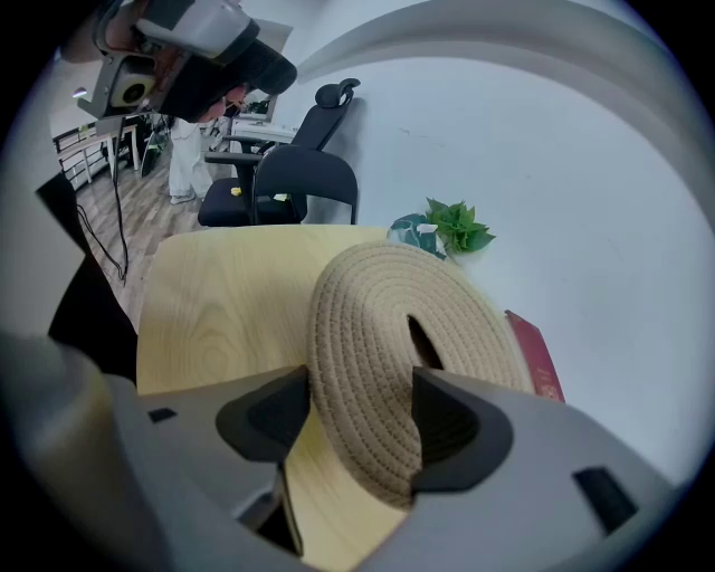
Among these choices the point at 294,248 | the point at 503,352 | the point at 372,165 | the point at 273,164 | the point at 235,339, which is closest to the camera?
the point at 503,352

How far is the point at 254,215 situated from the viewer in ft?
1.865

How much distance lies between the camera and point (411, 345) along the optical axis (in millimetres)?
132

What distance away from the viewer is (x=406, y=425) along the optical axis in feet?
0.312

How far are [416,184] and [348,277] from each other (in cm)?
53.8

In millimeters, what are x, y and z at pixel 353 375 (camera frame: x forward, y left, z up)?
(106, 5, -61)

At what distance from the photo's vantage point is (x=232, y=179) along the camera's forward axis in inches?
32.74

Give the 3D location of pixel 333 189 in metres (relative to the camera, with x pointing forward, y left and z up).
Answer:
(0.668, 0.121, 0.420)

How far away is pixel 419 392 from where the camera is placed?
3.08 inches

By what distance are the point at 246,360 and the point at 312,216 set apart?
1218mm

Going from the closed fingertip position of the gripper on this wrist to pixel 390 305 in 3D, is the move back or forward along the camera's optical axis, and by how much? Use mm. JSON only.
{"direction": "forward", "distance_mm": 35}

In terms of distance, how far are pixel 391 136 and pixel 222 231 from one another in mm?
683

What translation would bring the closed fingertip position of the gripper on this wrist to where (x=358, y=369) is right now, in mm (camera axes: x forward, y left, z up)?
(4, -5, -5)

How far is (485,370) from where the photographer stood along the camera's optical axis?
10.5 cm

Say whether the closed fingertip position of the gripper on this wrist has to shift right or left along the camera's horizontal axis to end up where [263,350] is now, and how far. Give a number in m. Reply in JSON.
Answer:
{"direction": "left", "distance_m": 0.082}

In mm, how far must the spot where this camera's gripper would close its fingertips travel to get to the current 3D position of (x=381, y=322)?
38

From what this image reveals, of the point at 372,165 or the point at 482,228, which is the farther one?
the point at 372,165

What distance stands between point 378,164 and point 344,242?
54.8 cm

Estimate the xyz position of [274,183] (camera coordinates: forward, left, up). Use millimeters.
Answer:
(529, 323, 380)

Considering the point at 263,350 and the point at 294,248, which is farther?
the point at 294,248

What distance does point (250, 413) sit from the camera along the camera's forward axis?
0.143ft

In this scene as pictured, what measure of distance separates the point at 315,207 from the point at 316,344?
1.184 meters

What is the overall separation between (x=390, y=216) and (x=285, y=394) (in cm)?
65.8

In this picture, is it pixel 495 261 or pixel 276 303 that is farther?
pixel 495 261

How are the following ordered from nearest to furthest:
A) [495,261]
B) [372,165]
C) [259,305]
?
1. [259,305]
2. [495,261]
3. [372,165]

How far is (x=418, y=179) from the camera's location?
49.3cm

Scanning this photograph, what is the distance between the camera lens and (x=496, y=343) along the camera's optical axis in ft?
0.378
